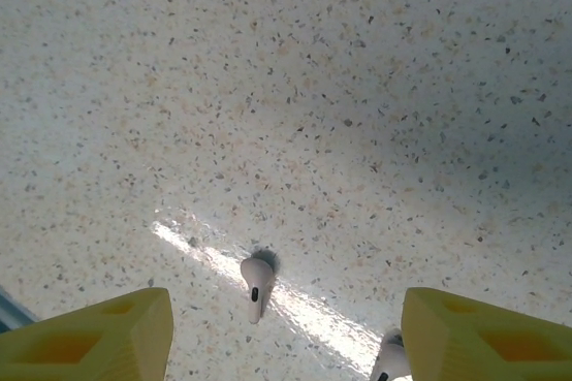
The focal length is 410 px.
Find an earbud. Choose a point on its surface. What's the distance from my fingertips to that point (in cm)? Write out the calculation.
Where the fingertips would meet: at (286, 309), depth ≈ 9.3 cm
Earbud: at (392, 366), depth ≈ 17.5 cm
Forward = object depth - fingertip depth = 17.5 - 9.3 = 8.2 cm
Right of the fingertips ≈ 4.8 cm
Down from the fingertips ≈ 5.6 cm
Distance = √(forward² + right² + down²) = √(8.2² + 4.8² + 5.6²) = 11.0 cm
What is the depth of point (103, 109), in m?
0.23
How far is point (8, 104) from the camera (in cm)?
24.8
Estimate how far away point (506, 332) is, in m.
0.07
